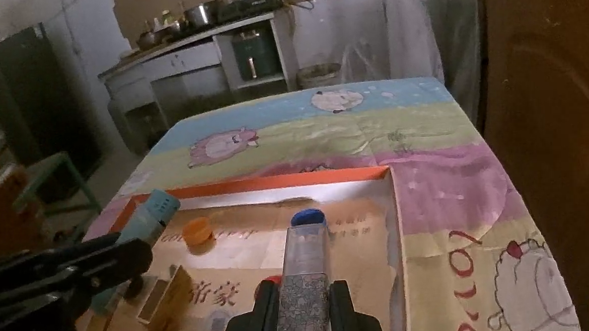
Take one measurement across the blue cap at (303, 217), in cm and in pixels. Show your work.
Real size ≈ 2.8 cm
Endpoints: (292, 218), (324, 216)
Size in the image = √((324 - 292)² + (218 - 216)²) = 32 px
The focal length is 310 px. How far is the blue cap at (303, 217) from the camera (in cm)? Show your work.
Distance = focal length · real size / size in the image = 310 · 2.8 / 32 = 27.1 cm
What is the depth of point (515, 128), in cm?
71.4
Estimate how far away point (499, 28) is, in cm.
67.0
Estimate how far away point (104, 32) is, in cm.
180.4
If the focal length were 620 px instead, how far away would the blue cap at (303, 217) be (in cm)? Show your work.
Distance = focal length · real size / size in the image = 620 · 2.8 / 32 = 54.2 cm
